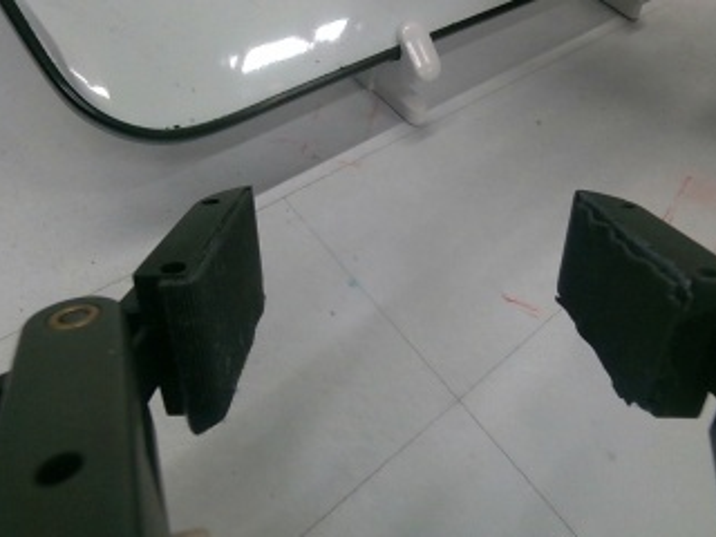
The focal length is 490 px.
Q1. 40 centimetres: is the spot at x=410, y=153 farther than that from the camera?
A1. No.

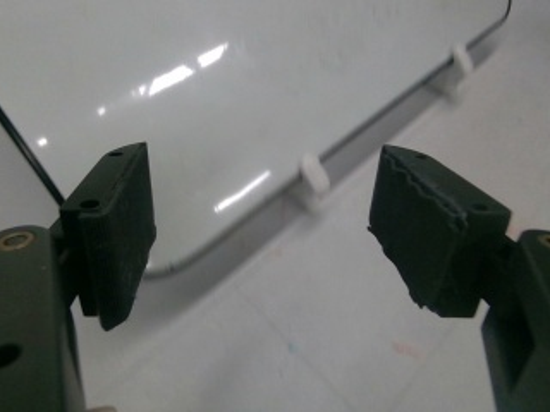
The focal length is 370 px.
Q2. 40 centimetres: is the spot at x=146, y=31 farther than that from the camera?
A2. No.

